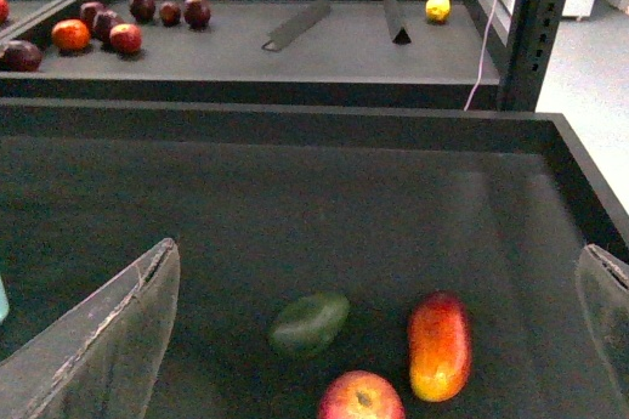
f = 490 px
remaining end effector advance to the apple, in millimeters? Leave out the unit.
171
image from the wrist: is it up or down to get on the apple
down
